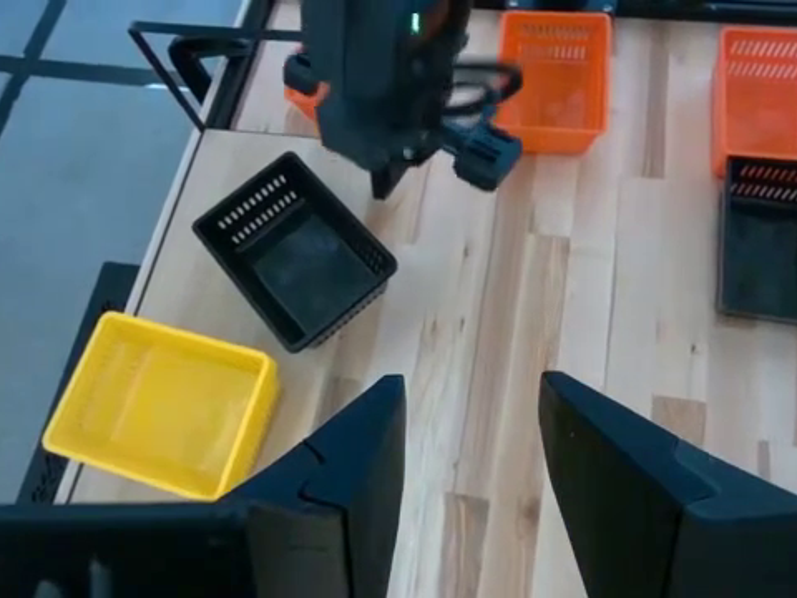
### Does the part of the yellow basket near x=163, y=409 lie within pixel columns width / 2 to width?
No

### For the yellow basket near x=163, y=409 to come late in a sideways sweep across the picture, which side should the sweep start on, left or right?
Right

